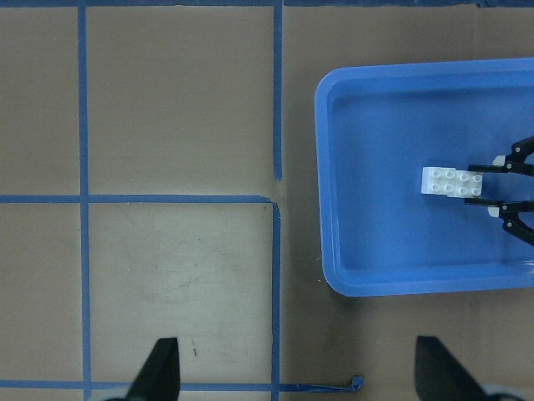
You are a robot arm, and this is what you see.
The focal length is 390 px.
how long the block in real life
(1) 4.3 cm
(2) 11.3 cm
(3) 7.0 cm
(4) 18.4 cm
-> 3
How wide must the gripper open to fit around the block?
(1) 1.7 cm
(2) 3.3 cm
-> 2
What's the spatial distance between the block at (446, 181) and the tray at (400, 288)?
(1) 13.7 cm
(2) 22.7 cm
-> 1
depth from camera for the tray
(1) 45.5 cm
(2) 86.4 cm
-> 1
